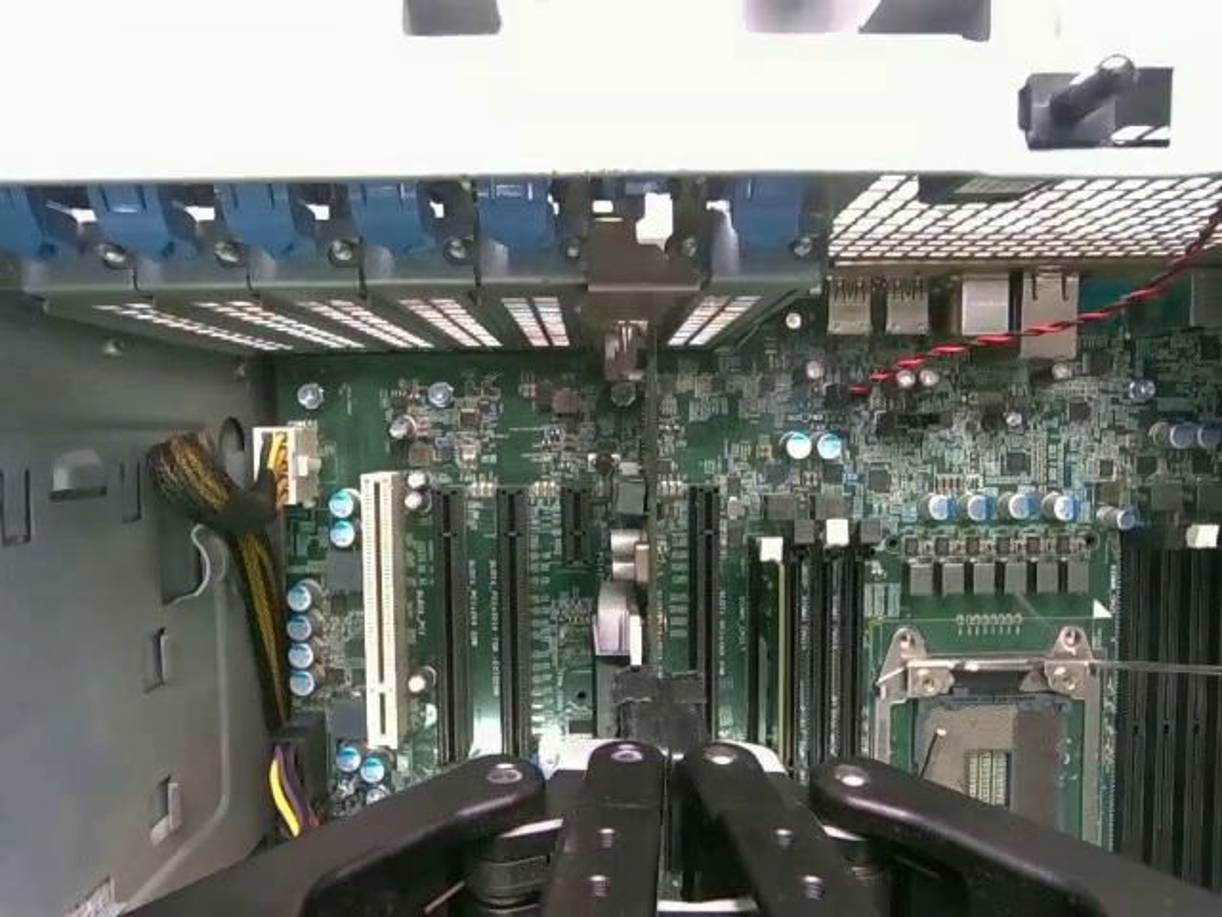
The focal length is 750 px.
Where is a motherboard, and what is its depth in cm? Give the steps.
Location: (881, 574)
Edge pixels: (288, 546), (1121, 577)
Size in the image = √((1121 - 288)² + (577 - 546)²) = 834 px
True size ≈ 27.7 cm
Distance = focal length · true size / size in the image = 750 · 27.7 / 834 = 24.9 cm
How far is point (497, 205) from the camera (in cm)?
12.1
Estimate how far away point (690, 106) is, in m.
0.09
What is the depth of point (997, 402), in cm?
24.7
